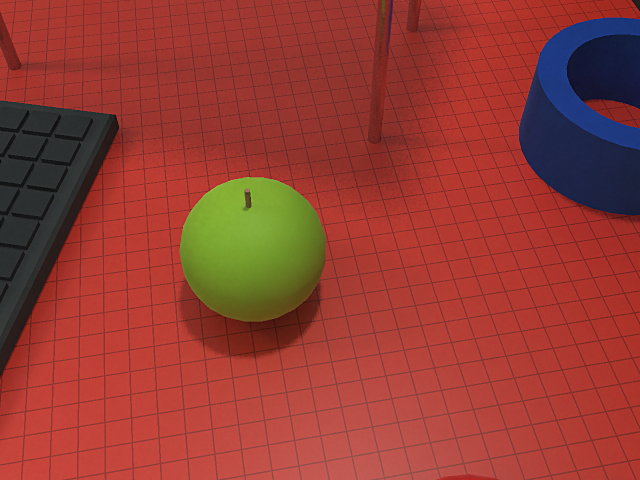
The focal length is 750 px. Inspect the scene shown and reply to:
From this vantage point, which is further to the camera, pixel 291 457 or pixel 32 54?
pixel 32 54

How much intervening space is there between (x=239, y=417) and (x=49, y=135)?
0.197 metres

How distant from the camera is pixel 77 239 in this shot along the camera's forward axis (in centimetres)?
39.3

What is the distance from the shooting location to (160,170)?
423mm

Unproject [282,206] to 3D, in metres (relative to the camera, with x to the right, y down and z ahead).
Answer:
(-0.016, -0.015, 0.328)

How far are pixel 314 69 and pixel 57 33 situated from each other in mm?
173

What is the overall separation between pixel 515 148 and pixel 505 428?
0.568 ft

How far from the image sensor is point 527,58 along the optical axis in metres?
0.483

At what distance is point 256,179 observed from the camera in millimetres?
342

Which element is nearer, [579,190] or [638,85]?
[579,190]

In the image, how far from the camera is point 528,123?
41.9 cm

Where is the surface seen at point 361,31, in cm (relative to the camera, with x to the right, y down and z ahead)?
(2.7, -13.8, 49.9)

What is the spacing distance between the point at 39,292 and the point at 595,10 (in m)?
0.399

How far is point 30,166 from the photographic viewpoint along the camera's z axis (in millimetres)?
401

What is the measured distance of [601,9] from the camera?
51.4 centimetres

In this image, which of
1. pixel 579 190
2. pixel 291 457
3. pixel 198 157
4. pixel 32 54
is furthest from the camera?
pixel 32 54

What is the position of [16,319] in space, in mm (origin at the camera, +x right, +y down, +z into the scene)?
(-141, 37, 350)

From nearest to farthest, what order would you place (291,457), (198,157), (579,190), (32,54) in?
(291,457) < (579,190) < (198,157) < (32,54)

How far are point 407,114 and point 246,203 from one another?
6.46 inches

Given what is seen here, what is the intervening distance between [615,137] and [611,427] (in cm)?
14.0

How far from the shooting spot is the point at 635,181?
0.384 metres

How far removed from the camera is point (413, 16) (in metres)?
0.489

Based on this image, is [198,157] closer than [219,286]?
No
